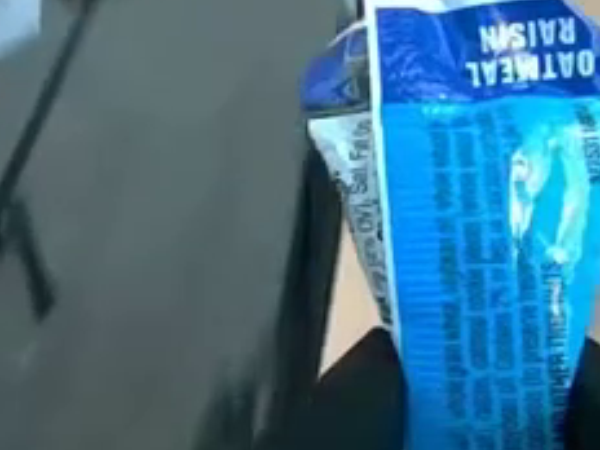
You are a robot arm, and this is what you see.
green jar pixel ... Not found.
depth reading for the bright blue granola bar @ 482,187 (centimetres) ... 9
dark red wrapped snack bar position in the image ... Not in the image.
